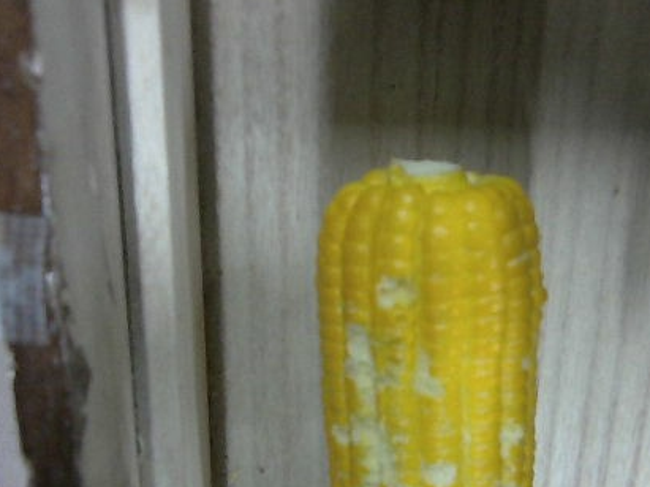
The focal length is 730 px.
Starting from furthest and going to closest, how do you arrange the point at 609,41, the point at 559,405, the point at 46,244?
1. the point at 559,405
2. the point at 609,41
3. the point at 46,244

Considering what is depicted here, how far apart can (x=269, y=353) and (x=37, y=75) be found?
10.8 centimetres

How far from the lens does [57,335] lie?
117 mm

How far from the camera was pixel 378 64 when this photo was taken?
0.185m

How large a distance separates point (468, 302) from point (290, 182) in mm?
72

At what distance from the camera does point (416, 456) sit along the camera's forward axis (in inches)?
5.49

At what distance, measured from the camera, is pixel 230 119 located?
0.186 metres

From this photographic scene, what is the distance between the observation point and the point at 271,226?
19.2 centimetres

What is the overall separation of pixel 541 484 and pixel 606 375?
0.038m

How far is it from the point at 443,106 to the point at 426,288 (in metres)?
0.070

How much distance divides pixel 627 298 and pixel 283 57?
11.1cm

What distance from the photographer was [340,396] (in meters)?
0.145

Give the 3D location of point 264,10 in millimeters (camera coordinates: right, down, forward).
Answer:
(-14, -55, 181)

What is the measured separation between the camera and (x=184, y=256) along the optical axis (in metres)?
0.159

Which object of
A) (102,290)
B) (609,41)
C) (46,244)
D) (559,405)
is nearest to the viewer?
(46,244)

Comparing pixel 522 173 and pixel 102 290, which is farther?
pixel 522 173

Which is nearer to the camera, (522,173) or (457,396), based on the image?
(457,396)

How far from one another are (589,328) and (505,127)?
61 mm

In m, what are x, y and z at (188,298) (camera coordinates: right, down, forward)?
(-0.029, 0.012, 0.162)

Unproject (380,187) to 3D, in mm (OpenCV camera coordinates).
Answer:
(11, -11, 140)

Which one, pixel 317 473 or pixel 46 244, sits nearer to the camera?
pixel 46 244

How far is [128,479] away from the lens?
0.487 feet

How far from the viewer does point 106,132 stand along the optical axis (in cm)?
13.8
